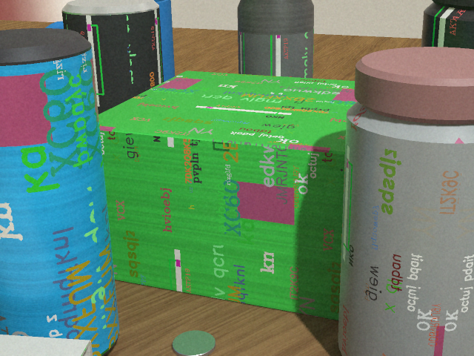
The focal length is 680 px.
<question>Which of the coin at (x=194, y=343) and the surface at (x=350, y=172) is the camera farther from?</question>
<answer>the coin at (x=194, y=343)</answer>
<question>Does the box at (x=230, y=188) fall at a range of less than 39 centimetres from the camera?</question>
<answer>yes</answer>
<question>The coin at (x=194, y=343) is how far from the surface at (x=108, y=189)?</question>
<answer>8.8 centimetres</answer>
<question>If I'm looking through this camera, how far away is the surface at (x=355, y=334)?</question>
<answer>26.4 centimetres</answer>
<question>How much farther away does the surface at (x=113, y=301) sit than the surface at (x=402, y=170)?</question>
<answer>6.1 centimetres</answer>
